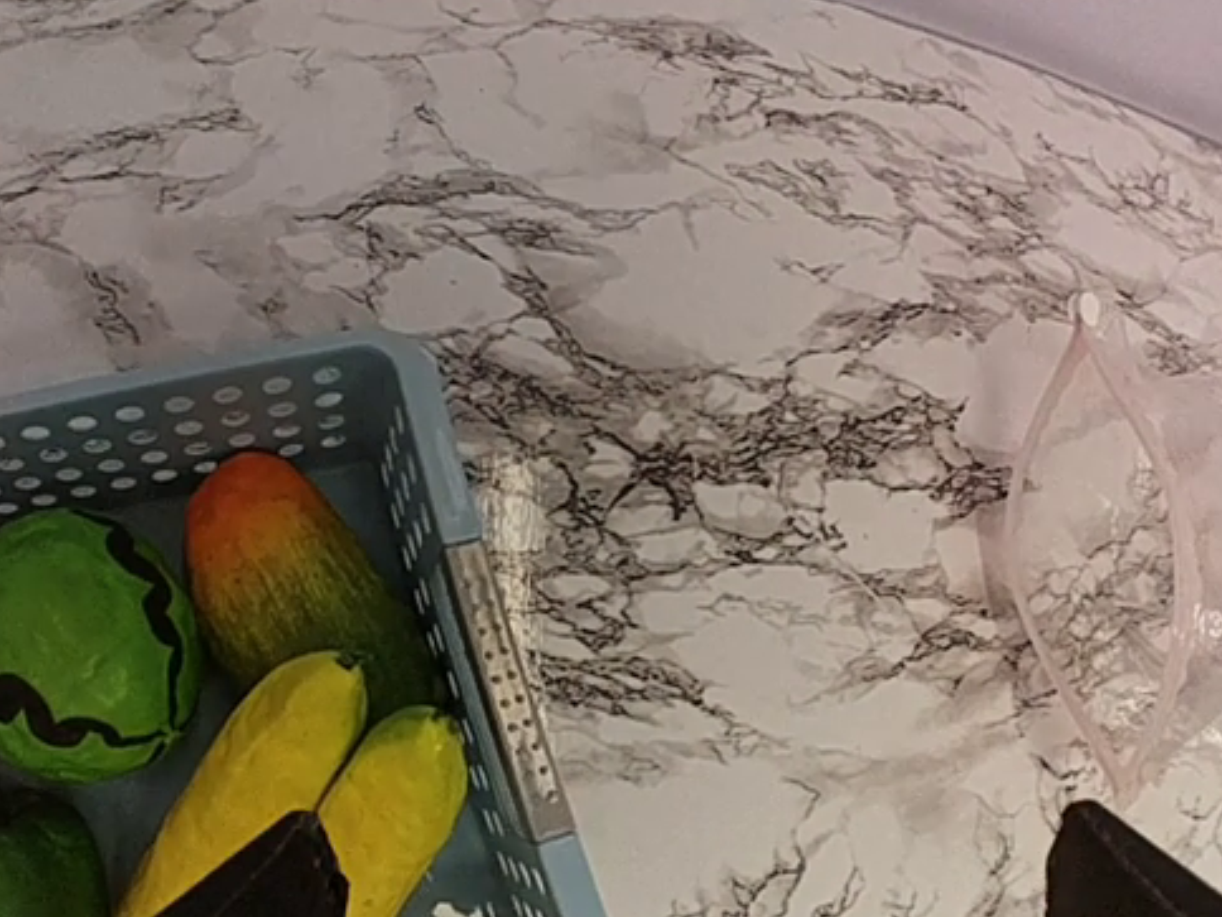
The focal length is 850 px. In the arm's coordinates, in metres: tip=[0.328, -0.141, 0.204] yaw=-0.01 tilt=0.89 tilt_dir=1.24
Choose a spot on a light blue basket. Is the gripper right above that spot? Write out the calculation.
Light blue basket: at (122, 445)
Where the gripper would land: (529, 814)
Error right in the image ≈ -0.125 m
Error up in the image ≈ 0.094 m
Image right, in the arm's axes = (cos(yaw), sin(yaw)) = (cos(-0.01), sin(-0.01)) = (1.000, -0.010)
Image up, in the arm's axes = (-sin(yaw), cos(yaw)) = (0.010, 1.000)
Move = error right × image right + error up × image up = -0.125 × (1.000, -0.010) + 0.094 × (0.010, 1.000) = (-0.124, 0.095) m
New position = tip + move = (0.328, -0.141) + (-0.124, 0.095) = (0.204, -0.046) m
Length of the move = √((-0.124)² + 0.095²) = 0.156 m
Lined up (within 0.02 m)? 0.156 ≥ 0.02, so no
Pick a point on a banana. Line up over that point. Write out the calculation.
Banana: at (392, 809)
Where the gripper would land: (529, 814)
Error right in the image ≈ -0.034 m
Error up in the image ≈ 0.000 m
Image right, in the arm's axes = (cos(yaw), sin(yaw)) = (cos(-0.01), sin(-0.01)) = (1.000, -0.010)
Image up, in the arm's axes = (-sin(yaw), cos(yaw)) = (0.010, 1.000)
Move = error right × image right + error up × image up = -0.034 × (1.000, -0.010) + 0.000 × (0.010, 1.000) = (-0.034, 0.000) m
New position = tip + move = (0.328, -0.141) + (-0.034, 0.000) = (0.294, -0.141) m
Length of the move = √((-0.034)² + 0.000²) = 0.034 m
Lined up already (within 0.02 m)? 0.034 ≥ 0.02, so no
